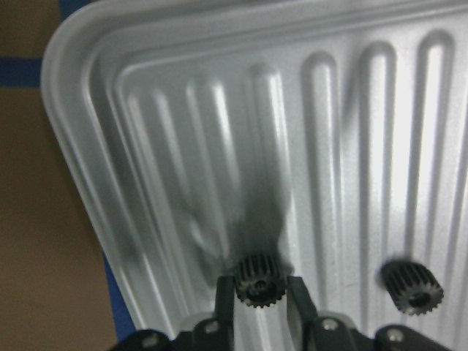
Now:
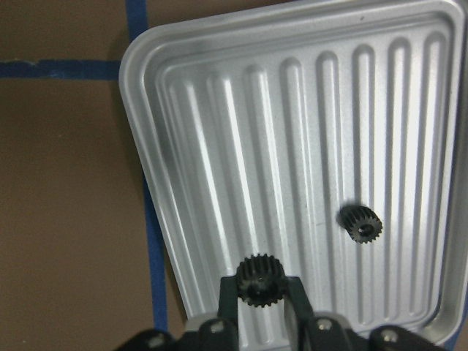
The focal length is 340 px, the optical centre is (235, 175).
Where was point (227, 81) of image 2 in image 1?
[218, 89]
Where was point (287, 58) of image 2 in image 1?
[315, 53]
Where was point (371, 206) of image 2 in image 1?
[427, 263]
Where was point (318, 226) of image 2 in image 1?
[349, 287]
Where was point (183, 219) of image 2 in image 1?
[161, 279]
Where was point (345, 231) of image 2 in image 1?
[387, 294]
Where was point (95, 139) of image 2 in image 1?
[26, 173]
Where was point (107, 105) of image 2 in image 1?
[39, 125]
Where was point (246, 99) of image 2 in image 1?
[249, 116]
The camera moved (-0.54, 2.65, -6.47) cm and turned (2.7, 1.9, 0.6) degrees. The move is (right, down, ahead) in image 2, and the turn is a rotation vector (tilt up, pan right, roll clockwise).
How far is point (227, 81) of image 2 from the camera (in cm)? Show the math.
Same point in image 1: (218, 89)
Lens distortion: small
Corrected for the turn = (218, 89) rotated by (-2.7, -1.9, -0.6) degrees = (206, 106)
Parallax in y = 106 − 81 = 25 px
Pixels from centre = 106 − 175 = -69 px
Depth = (focal length × move down − pixels from centre × move ahead) ÷ parallax = (340 × 2.65 − (-69) × (-6.47)) ÷ 25 = (901 − 446.43) ÷ 25 = 454.57 ÷ 25 = 18.2 cm
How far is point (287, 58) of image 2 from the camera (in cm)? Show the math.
Same point in image 1: (315, 53)
Lens distortion: small
Corrected for the turn = (315, 53) rotated by (-2.7, -1.9, -0.6) degrees = (301, 71)
Parallax in x = 301 − 287 = 14 px
Pixels from centre = 301 − 235 = 66 px
Depth = (focal length × move right − pixels from centre × move ahead) ÷ parallax = (340 × (-0.54) − 66 × (-6.47)) ÷ 14 = (-183.6 − (-427.02)) ÷ 14 = 243.42 ÷ 14 = 17.4 cm
